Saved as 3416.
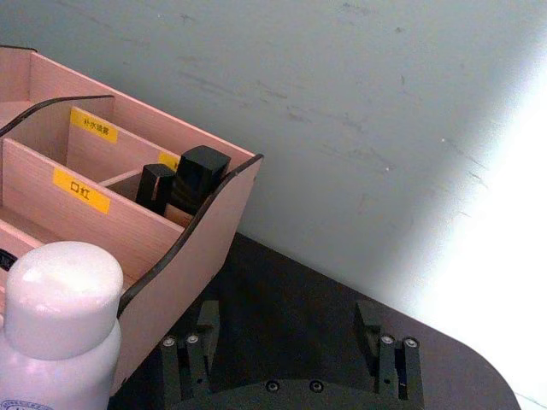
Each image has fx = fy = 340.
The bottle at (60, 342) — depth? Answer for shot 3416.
110 millimeters
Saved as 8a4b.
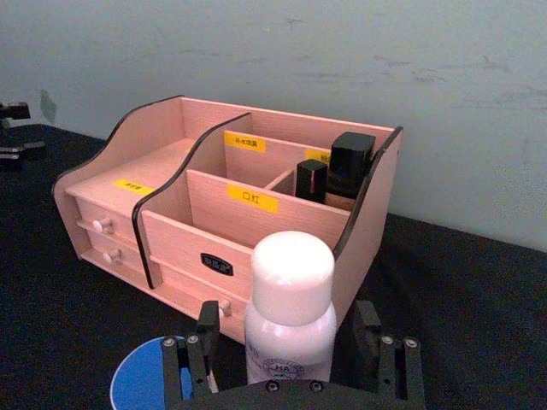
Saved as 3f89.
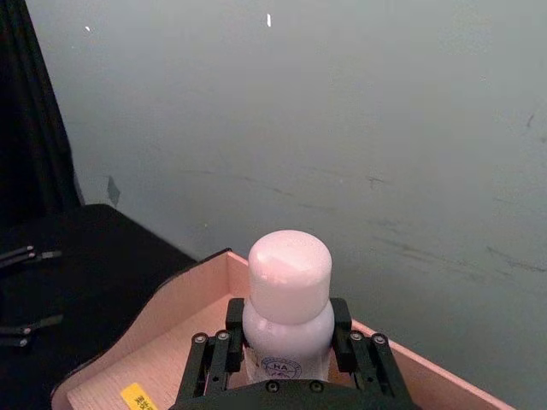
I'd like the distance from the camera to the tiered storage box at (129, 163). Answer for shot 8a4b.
379 millimeters
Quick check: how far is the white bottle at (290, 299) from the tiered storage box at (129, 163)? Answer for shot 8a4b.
315 millimeters
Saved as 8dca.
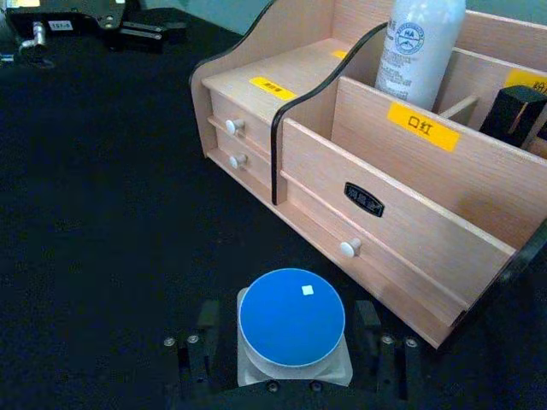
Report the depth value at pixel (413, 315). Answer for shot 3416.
431 millimeters
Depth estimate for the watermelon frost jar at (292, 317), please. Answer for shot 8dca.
168 millimeters
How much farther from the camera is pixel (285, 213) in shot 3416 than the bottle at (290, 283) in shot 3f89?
309 millimeters
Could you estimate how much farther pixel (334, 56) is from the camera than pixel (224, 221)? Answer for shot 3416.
65 millimeters
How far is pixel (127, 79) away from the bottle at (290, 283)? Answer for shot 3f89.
557 millimeters
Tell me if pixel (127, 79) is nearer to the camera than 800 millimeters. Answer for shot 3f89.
yes
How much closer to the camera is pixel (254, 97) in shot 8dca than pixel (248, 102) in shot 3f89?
117 millimeters
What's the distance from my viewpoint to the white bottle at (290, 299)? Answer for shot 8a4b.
125 millimeters
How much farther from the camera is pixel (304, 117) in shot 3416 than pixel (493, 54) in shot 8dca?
121 millimeters
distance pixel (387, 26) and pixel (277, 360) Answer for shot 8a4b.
361 millimeters
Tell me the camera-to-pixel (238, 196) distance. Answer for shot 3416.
296 millimeters
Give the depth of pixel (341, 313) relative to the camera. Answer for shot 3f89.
147 millimeters
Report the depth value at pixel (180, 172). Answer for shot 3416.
235 millimeters
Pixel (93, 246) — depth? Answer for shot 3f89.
633 millimeters
